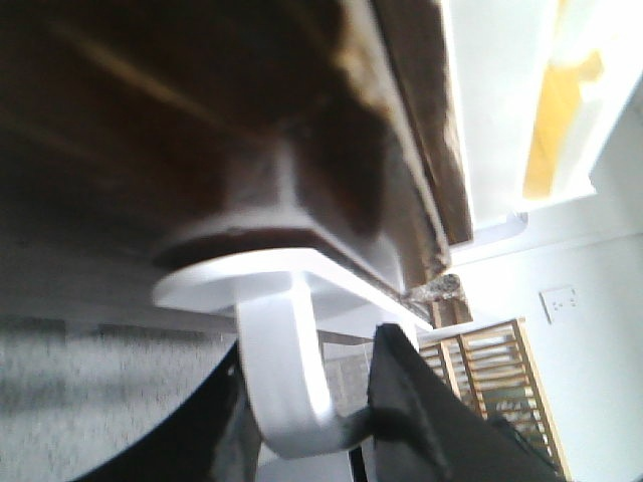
Question: Estimate depth: the point at [191, 154]. A rough figure will do. Tell me briefly.
Answer: It's 6cm away.

Question: Estimate depth: the point at [527, 129]. A rough figure will do. Tell me briefly.
Answer: It's 19cm away.

Question: Estimate depth: the point at [270, 438]. A rough figure will do. Tell me briefly.
Answer: It's 8cm away.

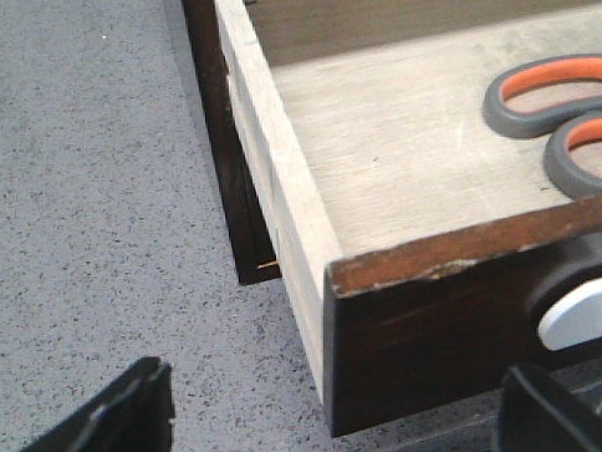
Question: Estimate depth: the point at [49, 228]. A rough figure will do. Tell me briefly.
Answer: It's 40cm away.

Question: Estimate depth: the point at [504, 5]. A rough figure will do. Tell me briefly.
Answer: It's 32cm away.

Question: Estimate depth: the point at [582, 349]. A rough figure will do. Tell me briefly.
Answer: It's 18cm away.

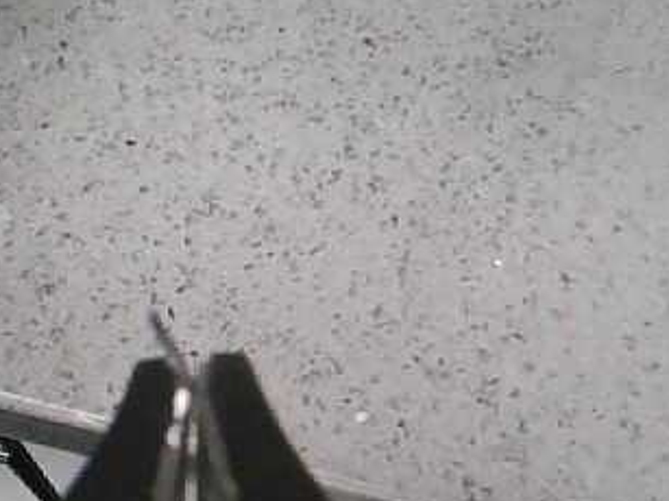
Question: Estimate depth: the point at [242, 49]. A rough figure will do. Tell me briefly.
Answer: It's 29cm away.

Question: Estimate depth: the point at [131, 423]. A rough figure will do. Tell me briefly.
Answer: It's 10cm away.

Question: Estimate depth: the point at [269, 275]. A rough figure will do. Tell me briefly.
Answer: It's 27cm away.

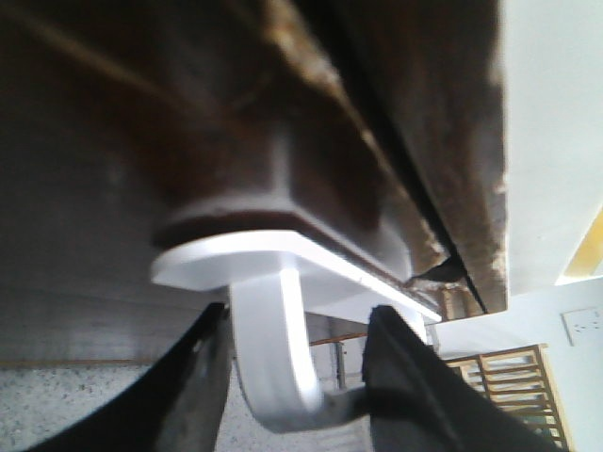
Question: Estimate depth: the point at [377, 40]. A rough figure will do. Tell me briefly.
Answer: It's 4cm away.

Question: Estimate depth: the point at [415, 404]. A rough figure will do. Tell me briefly.
Answer: It's 8cm away.

Question: Estimate depth: the point at [330, 209]. A rough figure will do. Tell me briefly.
Answer: It's 8cm away.

